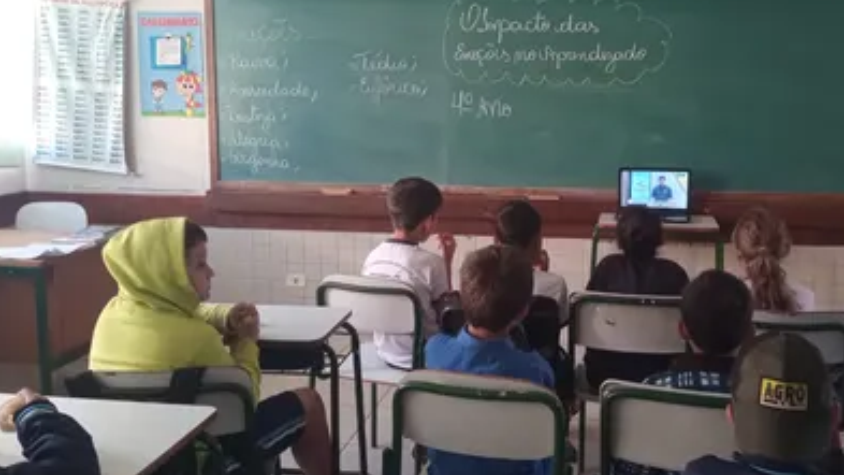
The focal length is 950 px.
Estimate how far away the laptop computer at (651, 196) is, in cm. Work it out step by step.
Endpoints: (618, 195), (690, 194)
True size ≈ 34.0 cm
Size in the image = √((690 − 618)² + (195 − 194)²) = 72 px
Distance from the camera = focal length × true size ÷ size in the image = 950 × 34.0 ÷ 72 = 448.6 cm
